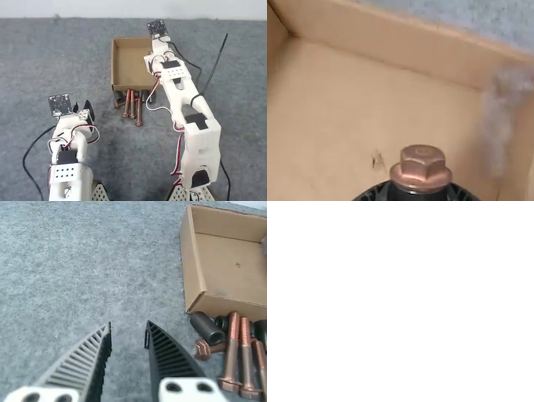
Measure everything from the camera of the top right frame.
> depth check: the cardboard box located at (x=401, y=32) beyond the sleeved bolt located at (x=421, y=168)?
Yes.
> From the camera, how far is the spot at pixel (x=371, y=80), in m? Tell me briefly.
The spot at pixel (x=371, y=80) sits 0.191 meters from the camera.
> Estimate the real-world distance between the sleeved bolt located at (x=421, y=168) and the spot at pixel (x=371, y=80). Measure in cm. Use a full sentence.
The 3D distance between the sleeved bolt located at (x=421, y=168) and the spot at pixel (x=371, y=80) comes to 9.4 centimeters.
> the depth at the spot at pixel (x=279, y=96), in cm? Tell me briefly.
The depth of the spot at pixel (x=279, y=96) is 18.9 centimeters.
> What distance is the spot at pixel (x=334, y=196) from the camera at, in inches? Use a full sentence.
The z-distance from the camera to the spot at pixel (x=334, y=196) is 6.5 inches.
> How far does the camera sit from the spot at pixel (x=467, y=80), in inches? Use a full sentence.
The distance from the camera to the spot at pixel (x=467, y=80) is 7.1 inches.
